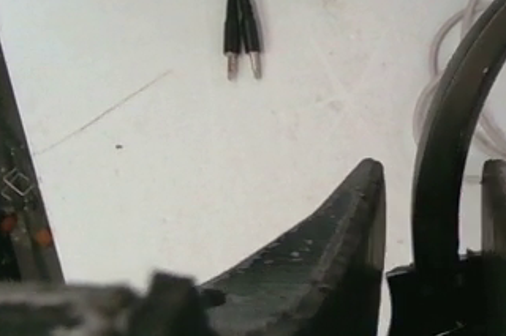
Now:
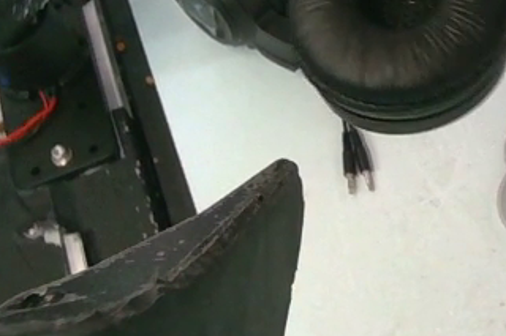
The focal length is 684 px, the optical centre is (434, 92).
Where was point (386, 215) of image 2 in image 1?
[272, 114]
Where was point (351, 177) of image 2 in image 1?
[233, 57]
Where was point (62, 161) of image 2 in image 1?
out of view
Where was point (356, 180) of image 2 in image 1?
[239, 62]
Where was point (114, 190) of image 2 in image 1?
out of view
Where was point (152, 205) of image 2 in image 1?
out of view
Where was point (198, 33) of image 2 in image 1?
out of view
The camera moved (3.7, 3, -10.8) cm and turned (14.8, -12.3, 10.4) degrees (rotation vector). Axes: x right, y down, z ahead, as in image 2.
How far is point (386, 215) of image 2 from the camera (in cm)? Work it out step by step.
In image 1: (272, 114)
Lens distortion: small
With the camera's turn undone = (272, 114) rotated by (-14.8, 12.3, -10.4) degrees = (441, 310)
Disparity in y = 310 − 215 = 95 px
Pixels from centre = 310 − 92 = 218 px
Depth = (focal length × move down − pixels from centre × move ahead) / disparity = (684 × 3 − 218 × (-10.8)) / 95 = (2052 − (-2354.4)) / 95 = 4406.4 / 95 = 46.4 cm
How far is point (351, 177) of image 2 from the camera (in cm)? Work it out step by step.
In image 1: (233, 57)
Lens distortion: small
With the camera's turn undone = (233, 57) rotated by (-14.8, 12.3, -10.4) degrees = (395, 257)
Disparity in y = 257 − 177 = 80 px
Pixels from centre = 257 − 92 = 165 px
Depth = (focal length × move down − pixels from centre × move ahead) / disparity = (684 × 3 − 165 × (-10.8)) / 80 = (2052 − (-1782)) / 80 = 3834 / 80 = 47.9 cm
